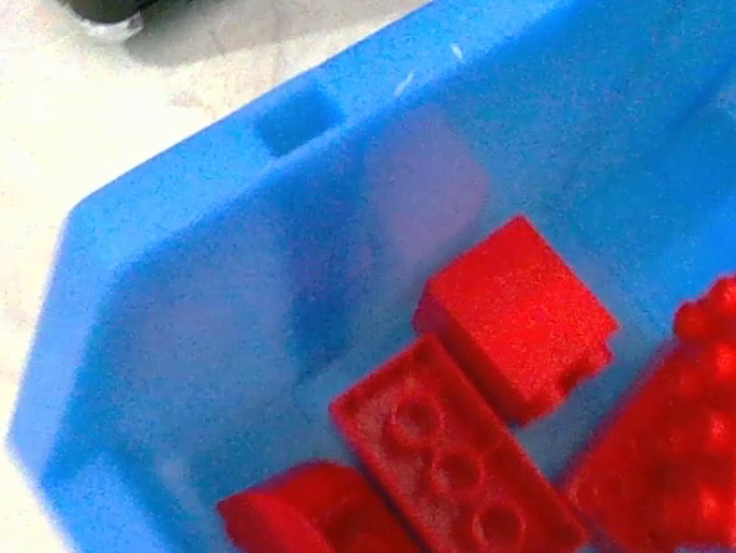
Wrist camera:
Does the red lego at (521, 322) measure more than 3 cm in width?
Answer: Yes.
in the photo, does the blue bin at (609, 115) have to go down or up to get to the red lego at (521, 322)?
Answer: Down.
